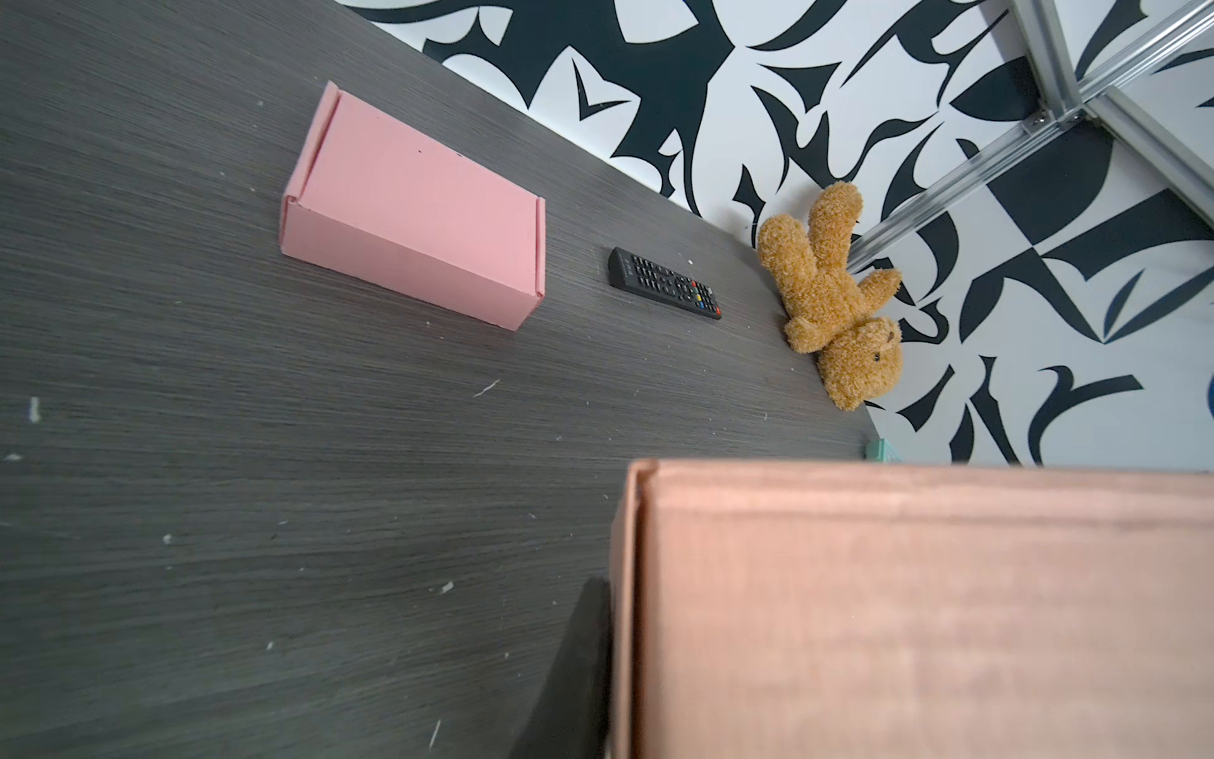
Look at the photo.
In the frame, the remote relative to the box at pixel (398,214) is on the right.
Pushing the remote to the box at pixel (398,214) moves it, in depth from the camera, closer
